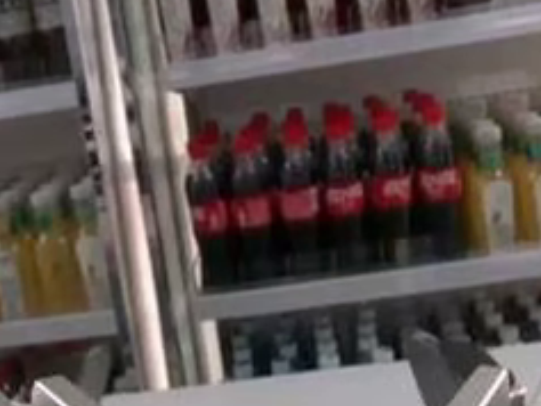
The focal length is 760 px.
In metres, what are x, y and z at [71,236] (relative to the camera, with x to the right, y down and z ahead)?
(-0.315, 0.052, 1.189)

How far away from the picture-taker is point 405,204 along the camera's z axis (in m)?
1.142

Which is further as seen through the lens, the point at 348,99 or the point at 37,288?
the point at 348,99

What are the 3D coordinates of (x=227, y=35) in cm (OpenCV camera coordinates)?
(-6.8, -25.6, 115.4)

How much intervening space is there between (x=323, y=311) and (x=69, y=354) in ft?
1.504

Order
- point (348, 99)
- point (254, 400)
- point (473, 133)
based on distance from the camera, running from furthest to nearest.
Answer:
point (348, 99) > point (473, 133) > point (254, 400)

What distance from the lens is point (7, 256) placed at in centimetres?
118.4

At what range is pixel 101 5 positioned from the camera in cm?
101.5

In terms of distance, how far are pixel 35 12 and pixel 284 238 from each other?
530mm

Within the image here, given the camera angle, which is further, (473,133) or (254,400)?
(473,133)

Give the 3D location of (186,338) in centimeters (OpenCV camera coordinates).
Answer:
(-13.1, 20.8, 116.2)

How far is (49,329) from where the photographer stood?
1.177 m

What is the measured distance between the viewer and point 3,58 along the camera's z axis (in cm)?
120.0

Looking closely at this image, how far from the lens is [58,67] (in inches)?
47.02

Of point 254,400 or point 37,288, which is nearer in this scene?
point 254,400

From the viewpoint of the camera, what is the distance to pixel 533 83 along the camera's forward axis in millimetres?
1453

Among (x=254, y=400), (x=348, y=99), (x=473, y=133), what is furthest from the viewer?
(x=348, y=99)

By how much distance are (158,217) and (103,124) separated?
0.180 meters

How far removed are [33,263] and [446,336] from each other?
68.1 centimetres

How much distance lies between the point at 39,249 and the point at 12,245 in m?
0.045

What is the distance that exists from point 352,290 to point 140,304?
0.318 m

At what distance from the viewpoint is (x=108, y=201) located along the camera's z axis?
1018mm

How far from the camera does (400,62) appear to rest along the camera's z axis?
1.437m
